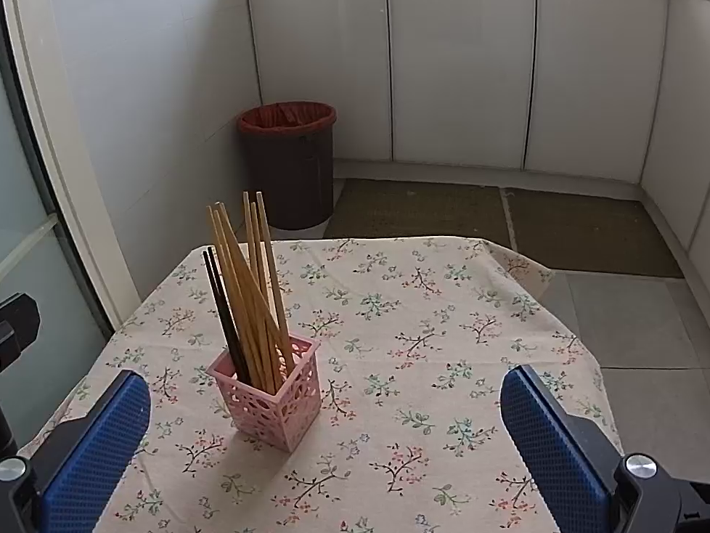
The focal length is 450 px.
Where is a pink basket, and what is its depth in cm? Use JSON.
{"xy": [279, 419], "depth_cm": 37.8}
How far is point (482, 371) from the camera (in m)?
0.48
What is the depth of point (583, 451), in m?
0.08
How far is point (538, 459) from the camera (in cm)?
9.3
